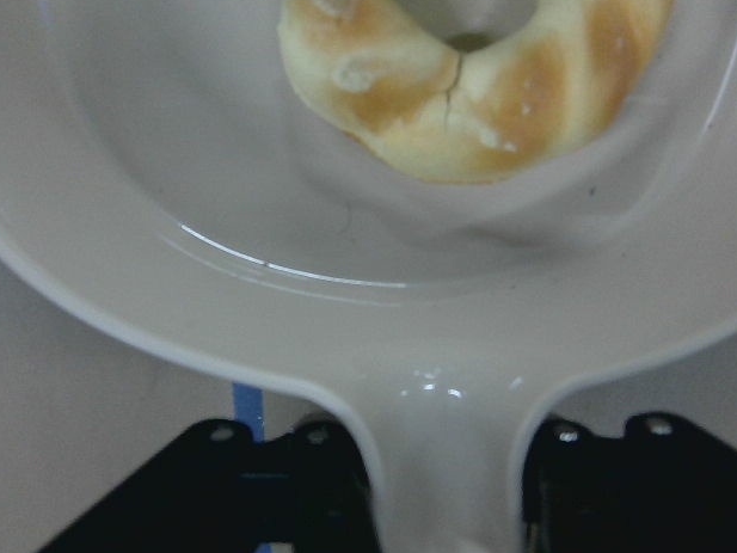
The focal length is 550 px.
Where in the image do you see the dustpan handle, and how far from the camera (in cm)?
(449, 468), 11.2 cm

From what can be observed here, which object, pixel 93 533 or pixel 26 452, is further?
pixel 26 452

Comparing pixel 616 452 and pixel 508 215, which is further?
pixel 508 215

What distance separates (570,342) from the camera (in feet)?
0.448

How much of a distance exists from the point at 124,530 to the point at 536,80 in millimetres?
121

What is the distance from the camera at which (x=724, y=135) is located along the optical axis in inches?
6.17

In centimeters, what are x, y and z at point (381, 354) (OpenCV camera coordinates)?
(0.3, 1.8, 13.1)

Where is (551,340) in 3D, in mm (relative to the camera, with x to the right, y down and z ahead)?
(45, 16, 136)

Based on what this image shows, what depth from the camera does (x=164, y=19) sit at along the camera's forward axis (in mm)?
152

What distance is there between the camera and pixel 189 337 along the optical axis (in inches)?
5.25

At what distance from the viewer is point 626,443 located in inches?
4.02

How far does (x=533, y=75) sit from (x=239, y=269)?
3.66 inches

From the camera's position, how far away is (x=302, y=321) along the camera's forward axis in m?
0.145

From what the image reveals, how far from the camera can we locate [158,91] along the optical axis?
15.6cm

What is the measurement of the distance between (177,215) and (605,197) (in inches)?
4.89

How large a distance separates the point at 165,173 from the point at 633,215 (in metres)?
0.136

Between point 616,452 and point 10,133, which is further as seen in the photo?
point 10,133

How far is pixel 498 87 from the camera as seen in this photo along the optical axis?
0.420 feet
